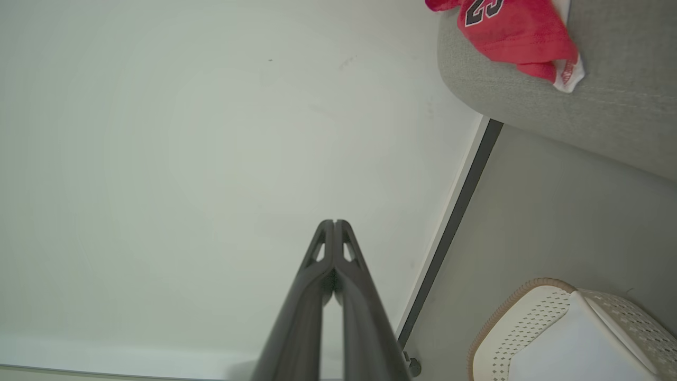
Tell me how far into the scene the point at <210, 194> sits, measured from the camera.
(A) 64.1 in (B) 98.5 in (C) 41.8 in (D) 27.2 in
D
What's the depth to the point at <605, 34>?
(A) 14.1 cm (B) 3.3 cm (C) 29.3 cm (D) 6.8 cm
A
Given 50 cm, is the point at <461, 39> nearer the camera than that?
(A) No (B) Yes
B
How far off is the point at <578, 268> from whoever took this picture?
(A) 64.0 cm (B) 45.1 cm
B
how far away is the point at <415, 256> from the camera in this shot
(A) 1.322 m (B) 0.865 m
B
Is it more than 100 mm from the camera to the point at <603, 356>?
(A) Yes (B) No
A
